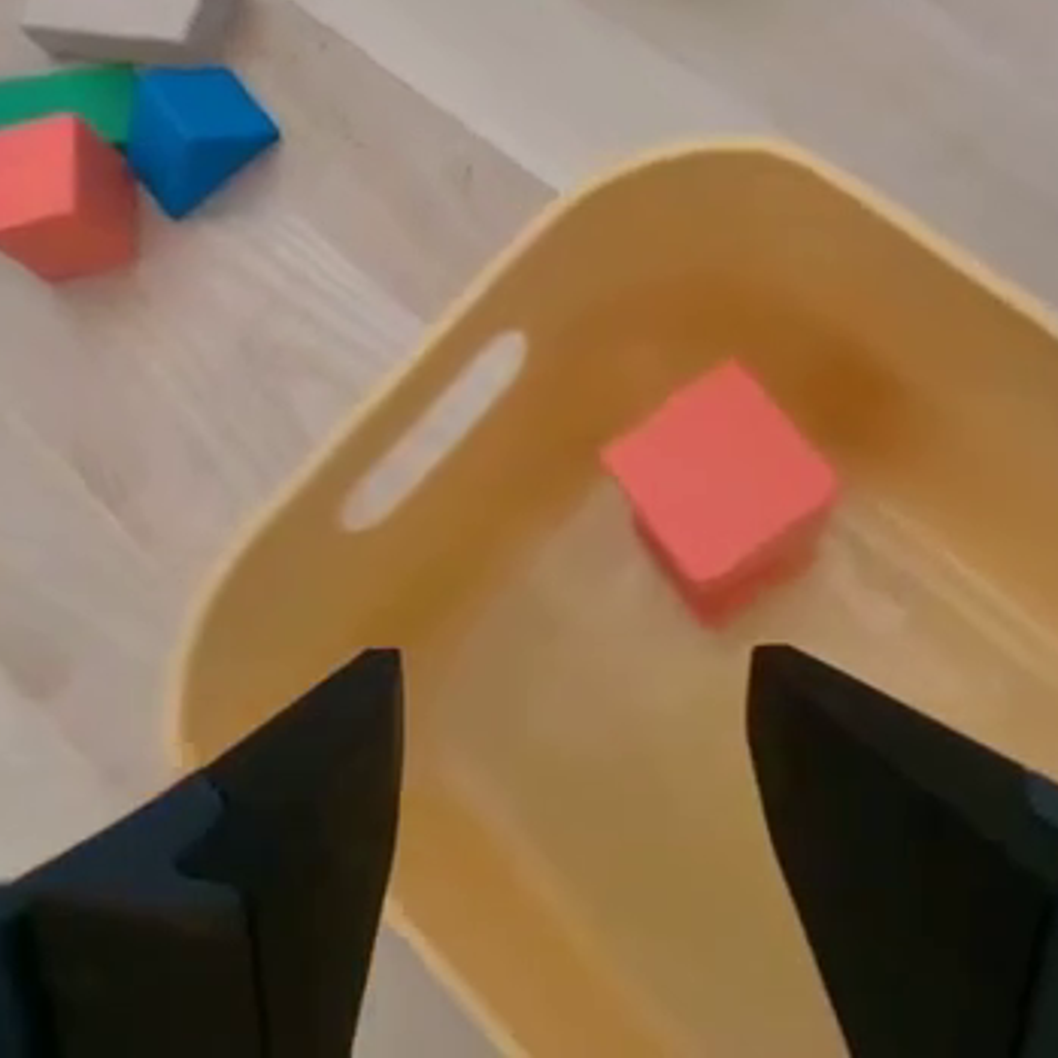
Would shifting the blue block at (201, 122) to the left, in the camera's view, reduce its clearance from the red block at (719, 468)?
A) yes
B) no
B) no
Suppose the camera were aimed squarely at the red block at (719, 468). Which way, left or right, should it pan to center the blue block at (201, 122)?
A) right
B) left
B) left
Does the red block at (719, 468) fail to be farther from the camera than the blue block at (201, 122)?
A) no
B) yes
B) yes
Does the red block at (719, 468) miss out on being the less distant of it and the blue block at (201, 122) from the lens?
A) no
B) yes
A) no
